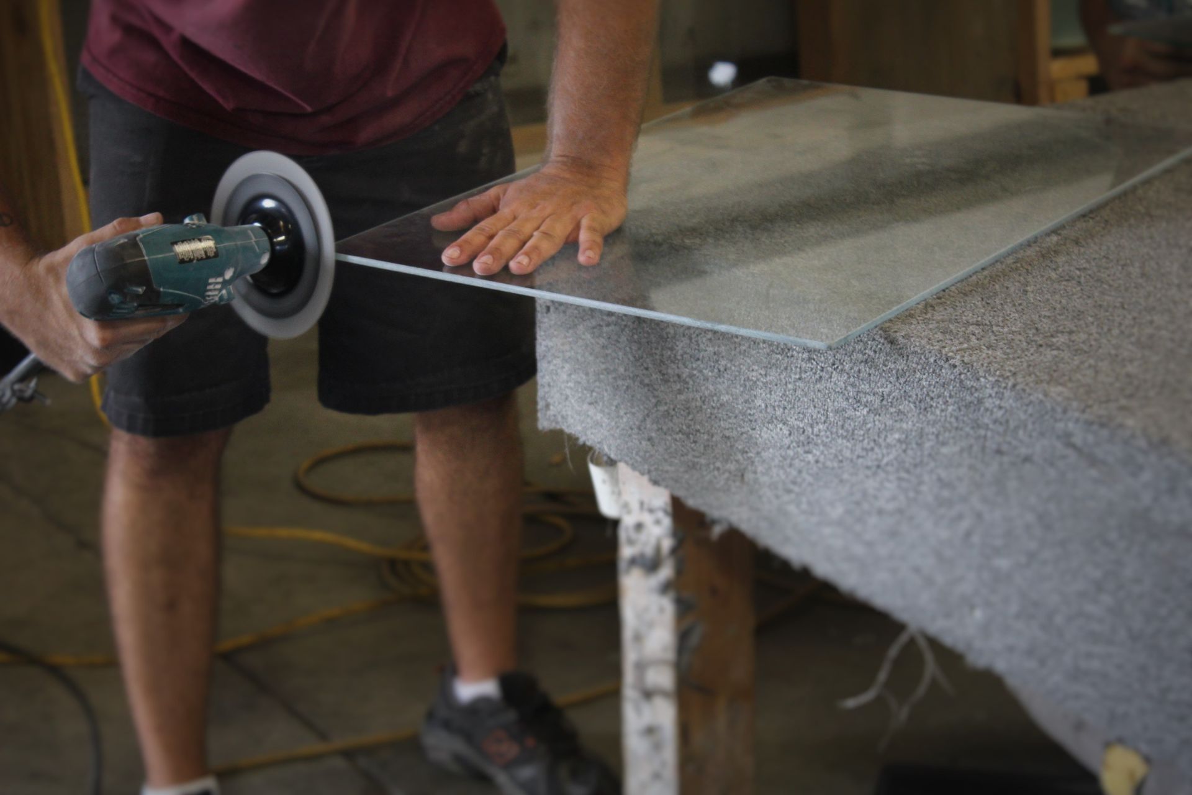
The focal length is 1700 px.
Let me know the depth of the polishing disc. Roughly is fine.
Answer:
6 ft
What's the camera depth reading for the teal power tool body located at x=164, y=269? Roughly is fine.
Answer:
5 ft
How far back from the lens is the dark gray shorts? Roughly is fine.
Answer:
6 ft
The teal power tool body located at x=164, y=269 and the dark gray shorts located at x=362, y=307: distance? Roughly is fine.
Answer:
1 ft
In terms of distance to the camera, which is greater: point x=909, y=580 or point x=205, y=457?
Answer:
Point x=205, y=457
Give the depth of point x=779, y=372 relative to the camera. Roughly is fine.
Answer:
5 ft
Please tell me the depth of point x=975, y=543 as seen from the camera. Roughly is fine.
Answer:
5 ft
